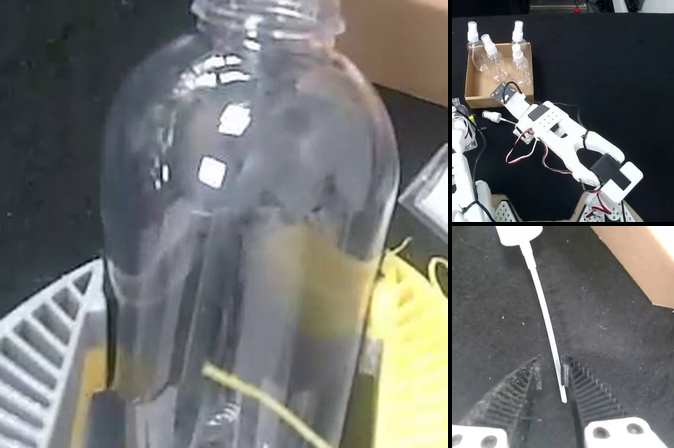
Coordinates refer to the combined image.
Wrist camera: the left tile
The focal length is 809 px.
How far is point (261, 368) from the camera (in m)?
0.111
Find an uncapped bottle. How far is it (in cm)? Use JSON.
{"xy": [252, 109], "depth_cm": 10.4}
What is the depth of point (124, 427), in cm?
11.8
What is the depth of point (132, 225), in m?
0.112
